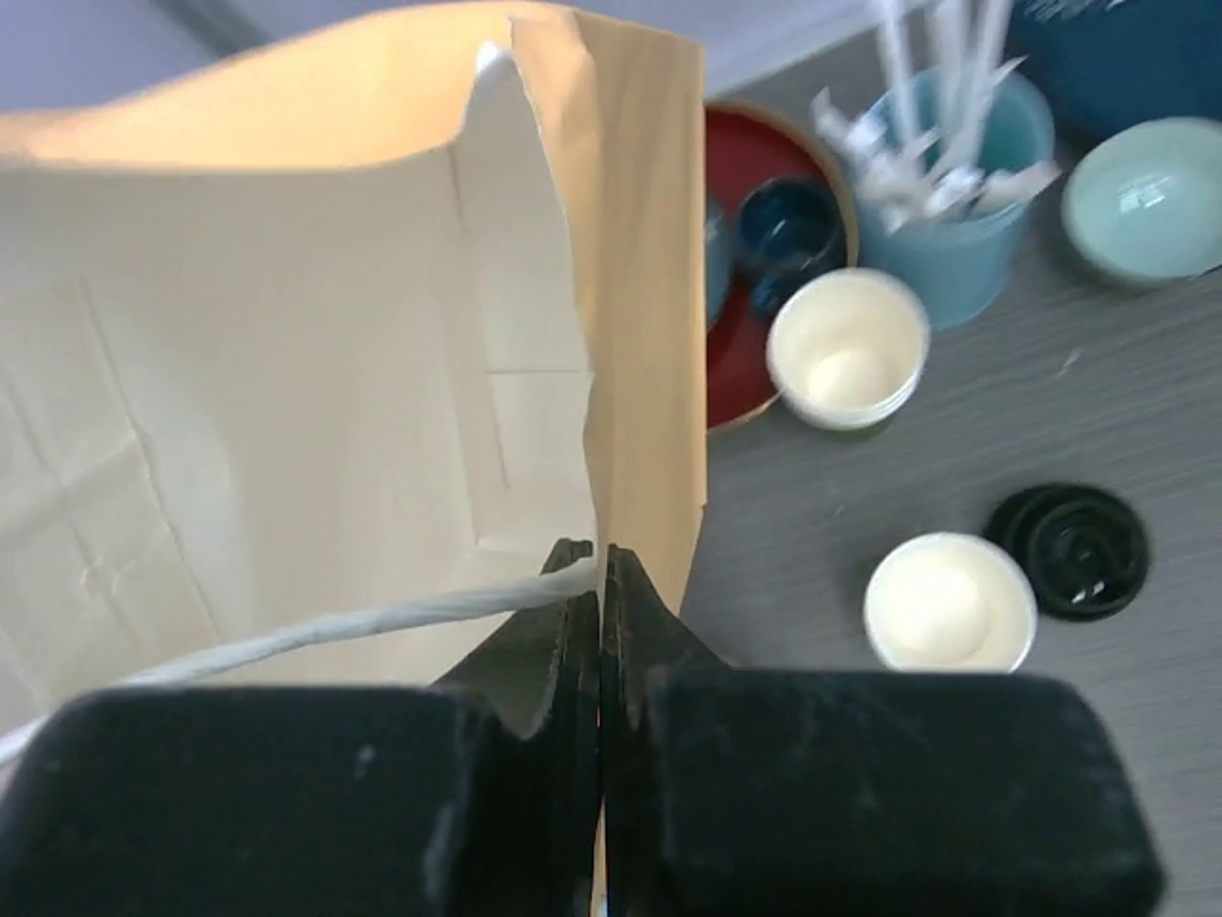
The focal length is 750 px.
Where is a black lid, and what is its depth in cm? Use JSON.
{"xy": [1075, 535], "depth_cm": 46.3}
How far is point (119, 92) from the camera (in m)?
0.437
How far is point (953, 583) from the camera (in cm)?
42.1
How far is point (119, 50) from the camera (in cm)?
44.4
